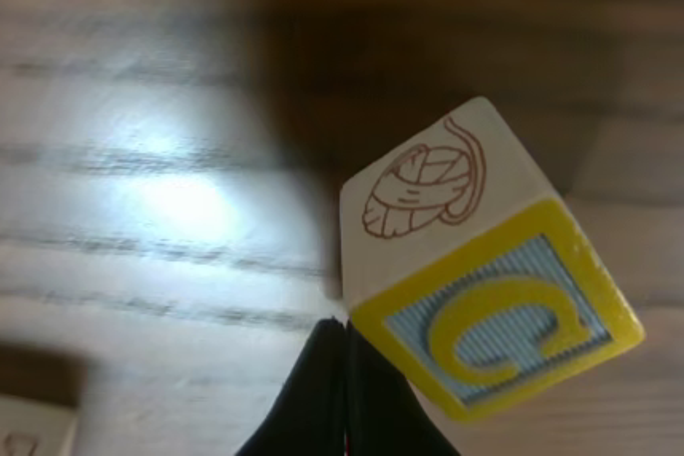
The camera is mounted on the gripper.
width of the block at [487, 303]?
3.3 centimeters
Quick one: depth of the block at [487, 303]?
7.2 centimeters
